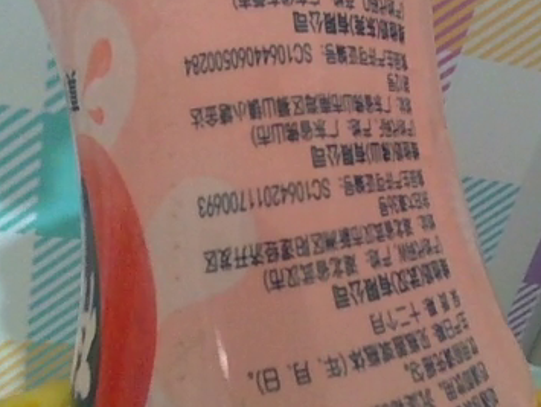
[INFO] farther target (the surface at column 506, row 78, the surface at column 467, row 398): The surface at column 506, row 78
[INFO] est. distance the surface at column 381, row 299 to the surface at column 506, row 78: 40.4 cm
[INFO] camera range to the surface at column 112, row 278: 6.5 cm
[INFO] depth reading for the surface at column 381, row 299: 6.1 cm
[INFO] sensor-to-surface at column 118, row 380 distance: 6.3 cm
